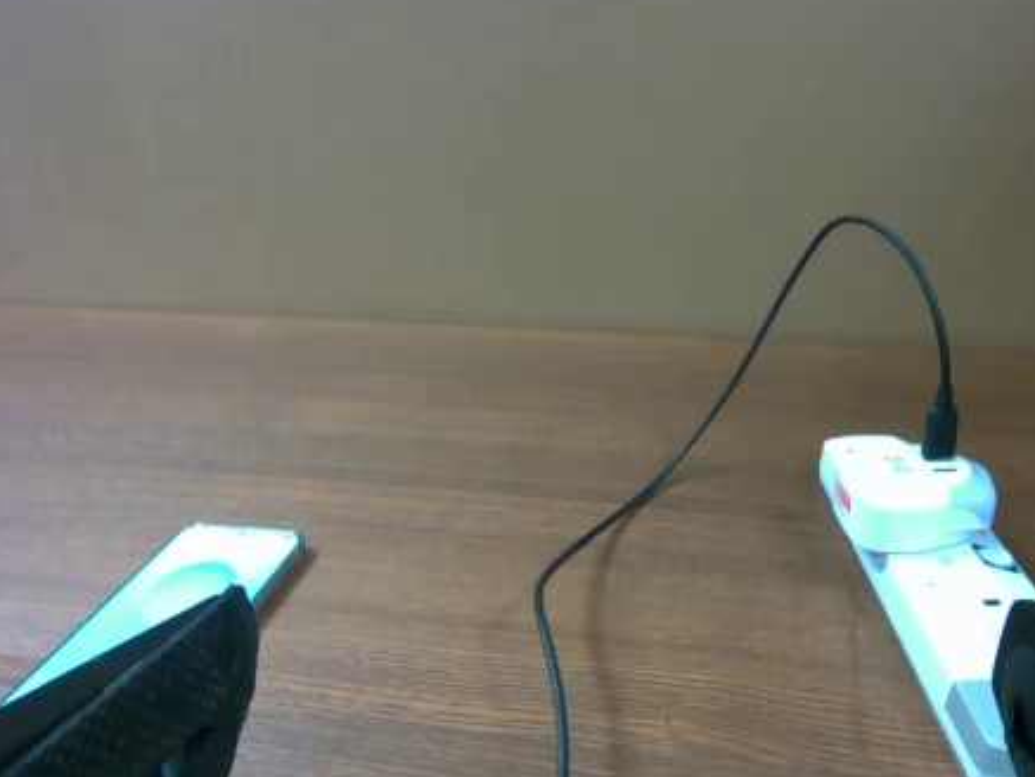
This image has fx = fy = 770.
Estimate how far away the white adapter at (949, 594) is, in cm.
36.3
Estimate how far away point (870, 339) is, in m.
0.64
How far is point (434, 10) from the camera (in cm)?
56.0
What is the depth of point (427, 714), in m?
0.30
